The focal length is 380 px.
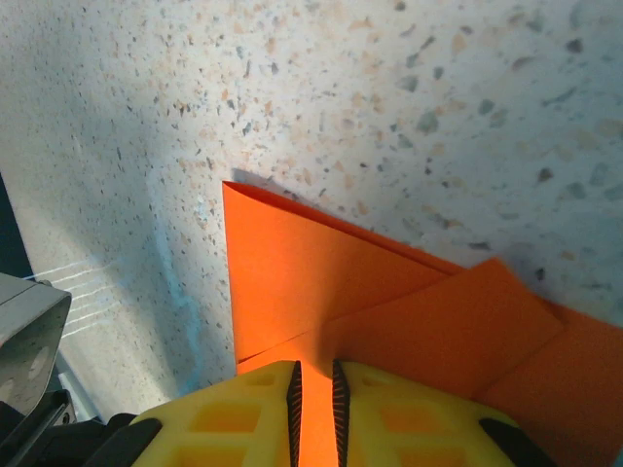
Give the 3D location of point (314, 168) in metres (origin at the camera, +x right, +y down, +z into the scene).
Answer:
(0.000, -0.015, 0.081)

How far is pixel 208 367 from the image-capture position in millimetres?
155

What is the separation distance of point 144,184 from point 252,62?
84 mm

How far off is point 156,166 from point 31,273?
53.7 centimetres

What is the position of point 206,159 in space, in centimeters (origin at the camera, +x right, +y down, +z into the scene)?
(-3.1, -2.3, 11.1)

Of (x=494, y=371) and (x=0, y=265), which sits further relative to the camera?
(x=0, y=265)

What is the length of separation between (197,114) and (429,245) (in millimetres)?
77

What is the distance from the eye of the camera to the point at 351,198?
0.250 ft

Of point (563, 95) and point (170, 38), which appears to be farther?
point (170, 38)

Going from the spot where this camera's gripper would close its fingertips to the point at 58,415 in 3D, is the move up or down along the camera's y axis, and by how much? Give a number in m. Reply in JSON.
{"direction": "down", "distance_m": 0.040}

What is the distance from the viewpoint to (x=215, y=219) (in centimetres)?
11.7

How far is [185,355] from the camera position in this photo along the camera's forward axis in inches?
6.71

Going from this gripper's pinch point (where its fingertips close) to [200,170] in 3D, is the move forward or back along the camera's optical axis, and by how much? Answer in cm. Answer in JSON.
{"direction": "forward", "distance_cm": 2.3}

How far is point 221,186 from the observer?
10.9 cm

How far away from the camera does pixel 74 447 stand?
0.423ft

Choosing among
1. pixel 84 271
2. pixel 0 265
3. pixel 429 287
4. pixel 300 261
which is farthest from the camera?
pixel 0 265

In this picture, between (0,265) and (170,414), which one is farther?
(0,265)

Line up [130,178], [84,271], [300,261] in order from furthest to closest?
[84,271], [130,178], [300,261]

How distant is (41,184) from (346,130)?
0.313 metres

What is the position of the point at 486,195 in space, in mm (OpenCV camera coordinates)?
(26, -6, 57)

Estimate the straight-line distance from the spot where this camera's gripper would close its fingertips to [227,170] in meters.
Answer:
0.060

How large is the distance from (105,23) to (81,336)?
322 mm

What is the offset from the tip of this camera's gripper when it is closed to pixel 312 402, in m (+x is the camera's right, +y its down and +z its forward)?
(-0.001, 0.010, 0.010)

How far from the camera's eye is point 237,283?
112 millimetres

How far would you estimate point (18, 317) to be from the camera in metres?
0.100

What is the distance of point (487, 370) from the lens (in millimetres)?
64

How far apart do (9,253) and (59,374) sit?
198mm
